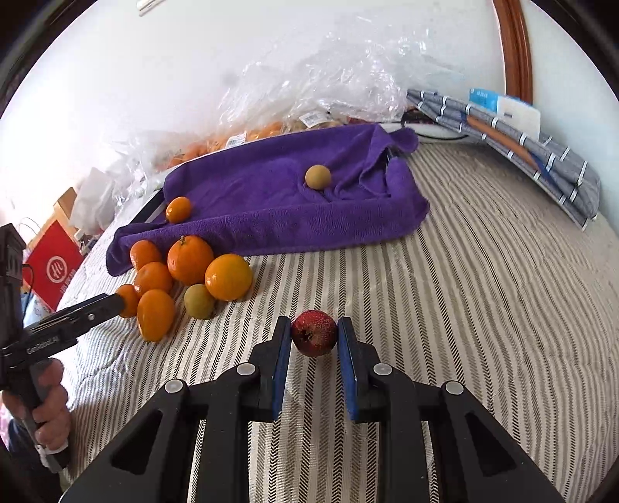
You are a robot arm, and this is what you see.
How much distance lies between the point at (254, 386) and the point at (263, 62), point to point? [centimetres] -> 53.9 centimetres
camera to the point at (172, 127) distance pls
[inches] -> 17.8 inches
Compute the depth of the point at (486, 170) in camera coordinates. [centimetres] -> 22.7 centimetres
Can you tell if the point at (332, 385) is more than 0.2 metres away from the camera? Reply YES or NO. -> NO
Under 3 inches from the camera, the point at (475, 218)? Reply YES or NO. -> NO
